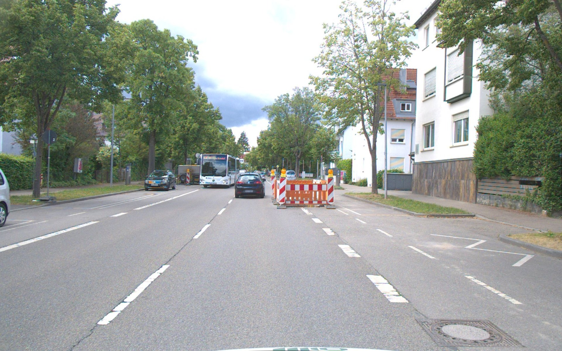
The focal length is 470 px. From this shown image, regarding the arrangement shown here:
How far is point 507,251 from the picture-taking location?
958 cm

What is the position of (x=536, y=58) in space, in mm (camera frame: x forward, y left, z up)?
(11326, -6027, 2604)

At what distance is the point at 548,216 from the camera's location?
16.1 meters

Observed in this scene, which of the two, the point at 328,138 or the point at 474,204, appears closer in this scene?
the point at 474,204

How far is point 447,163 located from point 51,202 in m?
19.6

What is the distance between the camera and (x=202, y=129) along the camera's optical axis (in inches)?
2371

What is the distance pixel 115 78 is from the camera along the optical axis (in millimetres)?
19637

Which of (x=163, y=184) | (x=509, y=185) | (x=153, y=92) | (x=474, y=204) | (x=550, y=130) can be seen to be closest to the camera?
(x=550, y=130)

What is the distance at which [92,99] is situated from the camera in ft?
68.7

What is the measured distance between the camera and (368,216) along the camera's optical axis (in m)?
16.9

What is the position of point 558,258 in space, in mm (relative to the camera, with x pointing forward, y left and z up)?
(8871, -5120, -1538)

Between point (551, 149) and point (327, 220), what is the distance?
8.40 meters

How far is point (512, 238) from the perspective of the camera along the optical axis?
1092 cm

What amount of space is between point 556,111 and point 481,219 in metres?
5.91

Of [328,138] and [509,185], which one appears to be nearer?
[509,185]

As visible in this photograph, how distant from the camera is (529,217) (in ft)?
52.7

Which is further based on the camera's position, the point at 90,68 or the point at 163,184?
the point at 163,184

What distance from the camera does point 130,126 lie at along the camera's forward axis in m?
42.4

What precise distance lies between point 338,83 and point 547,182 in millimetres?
12959

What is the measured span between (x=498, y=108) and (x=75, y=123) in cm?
2668

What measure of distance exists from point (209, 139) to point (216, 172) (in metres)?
21.4

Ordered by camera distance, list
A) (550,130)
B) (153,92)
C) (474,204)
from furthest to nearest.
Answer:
(153,92) > (474,204) > (550,130)

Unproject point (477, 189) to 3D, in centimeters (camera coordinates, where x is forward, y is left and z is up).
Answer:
(2187, -889, -75)
